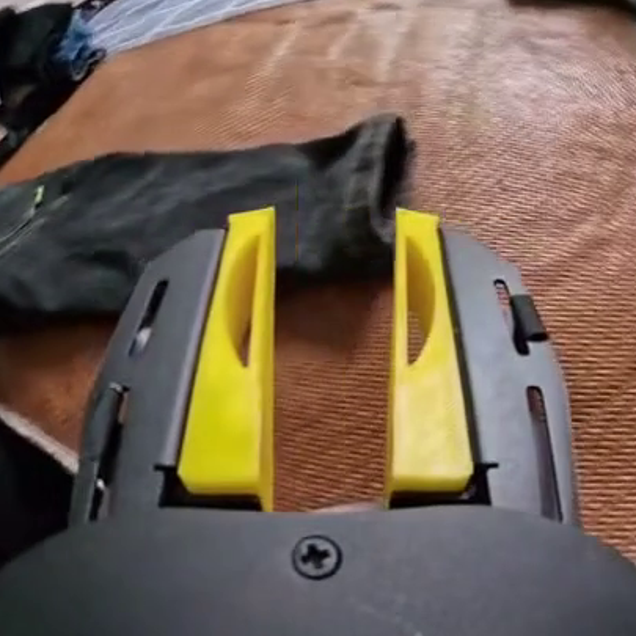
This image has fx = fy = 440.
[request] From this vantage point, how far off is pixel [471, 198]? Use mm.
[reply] 276 mm from the camera.
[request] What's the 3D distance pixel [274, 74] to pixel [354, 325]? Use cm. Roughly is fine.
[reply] About 38 cm, straight-line.
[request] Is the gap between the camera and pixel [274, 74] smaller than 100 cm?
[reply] yes
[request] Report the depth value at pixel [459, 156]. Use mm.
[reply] I'd estimate 298 mm.
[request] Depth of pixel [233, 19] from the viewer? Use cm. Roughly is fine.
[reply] Its depth is about 65 cm.
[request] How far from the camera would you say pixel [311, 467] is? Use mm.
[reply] It's roughly 235 mm from the lens.
